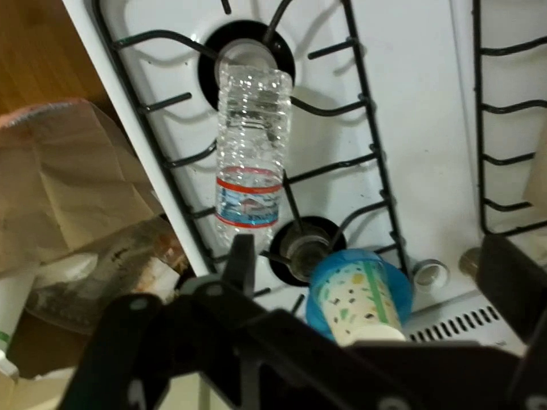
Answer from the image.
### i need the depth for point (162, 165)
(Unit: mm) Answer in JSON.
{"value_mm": 439}

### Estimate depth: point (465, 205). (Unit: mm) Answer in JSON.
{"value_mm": 501}

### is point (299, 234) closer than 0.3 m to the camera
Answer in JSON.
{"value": false}

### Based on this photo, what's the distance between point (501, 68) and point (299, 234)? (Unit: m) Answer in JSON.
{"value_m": 0.29}

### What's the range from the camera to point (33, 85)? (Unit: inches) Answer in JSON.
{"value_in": 50}

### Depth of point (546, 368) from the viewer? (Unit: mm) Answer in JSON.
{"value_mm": 77}

